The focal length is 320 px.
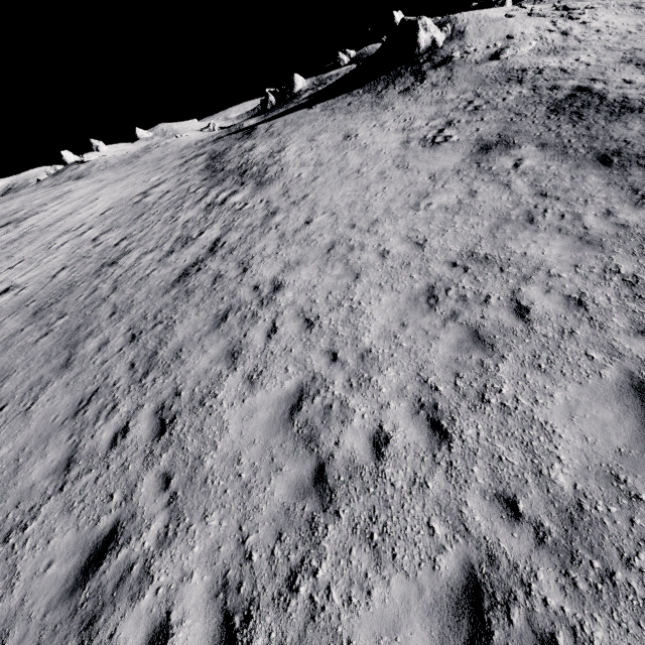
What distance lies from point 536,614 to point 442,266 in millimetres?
6925

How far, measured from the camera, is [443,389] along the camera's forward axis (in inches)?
237

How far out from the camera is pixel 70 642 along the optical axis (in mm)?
4629

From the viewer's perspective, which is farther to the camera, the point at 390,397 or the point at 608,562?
the point at 390,397

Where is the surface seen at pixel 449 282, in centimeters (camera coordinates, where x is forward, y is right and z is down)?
(808, 319, -100)

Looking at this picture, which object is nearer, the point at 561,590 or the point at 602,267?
the point at 561,590

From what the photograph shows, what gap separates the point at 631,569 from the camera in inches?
145

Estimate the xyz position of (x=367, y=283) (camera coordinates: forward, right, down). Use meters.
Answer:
(8.88, 1.24, -1.07)

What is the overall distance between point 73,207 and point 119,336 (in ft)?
70.9

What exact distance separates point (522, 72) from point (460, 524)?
2493cm

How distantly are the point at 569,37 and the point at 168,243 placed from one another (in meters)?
28.0

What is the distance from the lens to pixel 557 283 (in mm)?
7125

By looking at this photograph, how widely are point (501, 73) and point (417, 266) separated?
1950 cm

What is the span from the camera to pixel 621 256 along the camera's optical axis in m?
7.22

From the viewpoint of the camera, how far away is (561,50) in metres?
19.6

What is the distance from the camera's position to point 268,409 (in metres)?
6.74

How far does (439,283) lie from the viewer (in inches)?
320

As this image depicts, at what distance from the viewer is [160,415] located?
7.40 m

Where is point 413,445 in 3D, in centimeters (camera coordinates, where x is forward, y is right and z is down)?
(541, 153, 207)

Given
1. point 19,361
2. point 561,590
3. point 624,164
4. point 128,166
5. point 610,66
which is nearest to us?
point 561,590

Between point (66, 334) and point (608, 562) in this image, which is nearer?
point (608, 562)

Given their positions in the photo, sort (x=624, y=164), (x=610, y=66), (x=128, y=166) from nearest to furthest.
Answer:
(x=624, y=164), (x=610, y=66), (x=128, y=166)

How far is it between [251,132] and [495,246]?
27387 mm
